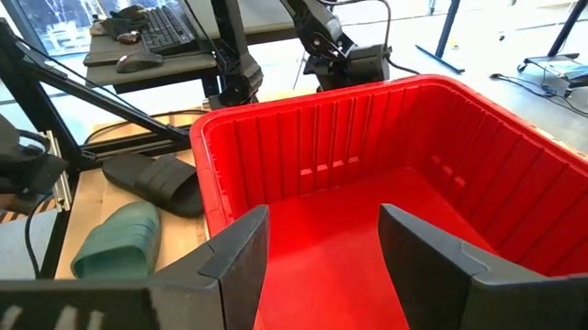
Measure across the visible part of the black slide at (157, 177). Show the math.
Actual span ≈ 9.7 cm
Opposite edges: (147, 200), (169, 155)
Span in the image = √((169 − 147)² + (200 − 155)²) = 50 px
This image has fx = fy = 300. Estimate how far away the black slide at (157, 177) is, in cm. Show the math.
Distance = focal length × actual span ÷ span in the image = 300 × 9.7 ÷ 50 = 58.2 cm
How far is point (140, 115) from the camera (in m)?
0.615
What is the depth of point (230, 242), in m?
0.076
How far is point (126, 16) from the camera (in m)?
1.066
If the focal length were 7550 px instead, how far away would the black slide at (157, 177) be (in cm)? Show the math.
Distance = focal length × actual span ÷ span in the image = 7550 × 9.7 ÷ 50 = 1464.7 cm
